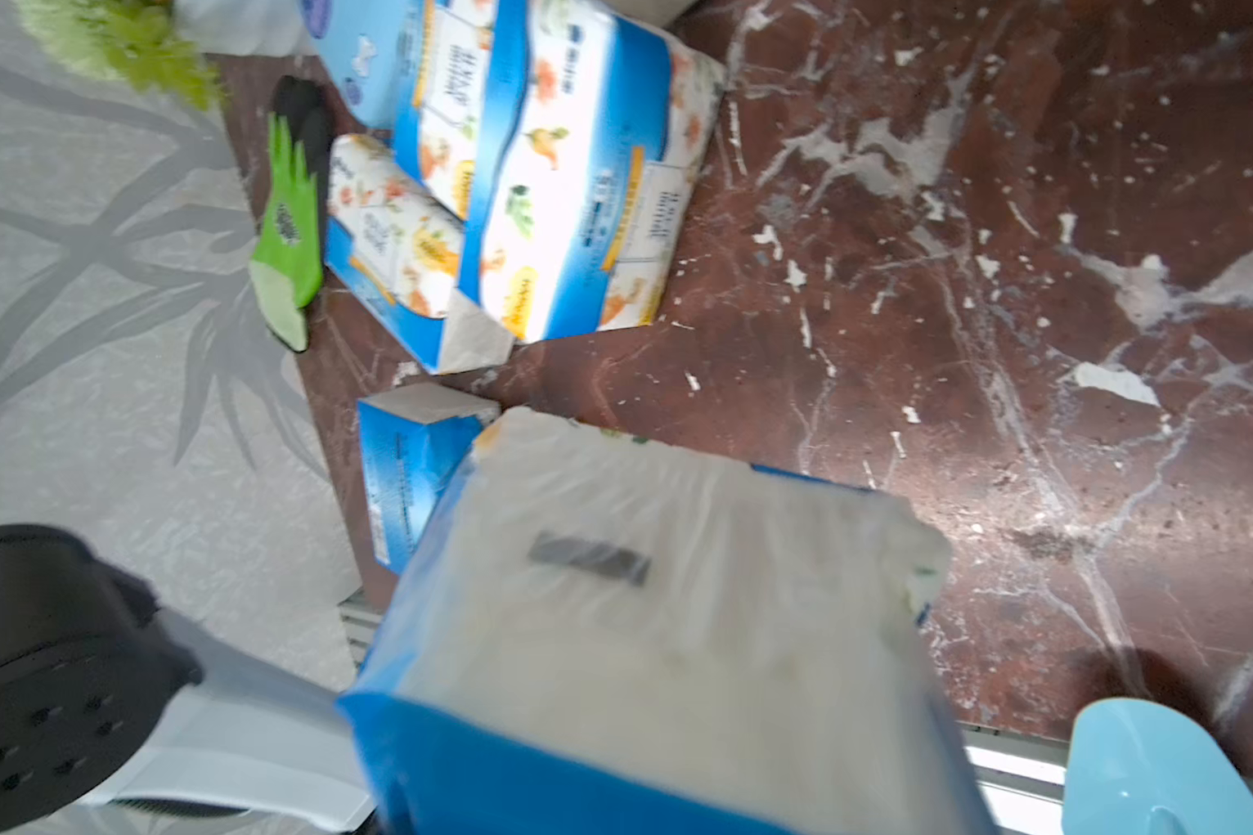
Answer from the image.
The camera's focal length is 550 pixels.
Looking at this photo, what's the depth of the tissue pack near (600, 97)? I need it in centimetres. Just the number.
21.6
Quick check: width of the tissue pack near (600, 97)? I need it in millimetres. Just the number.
100
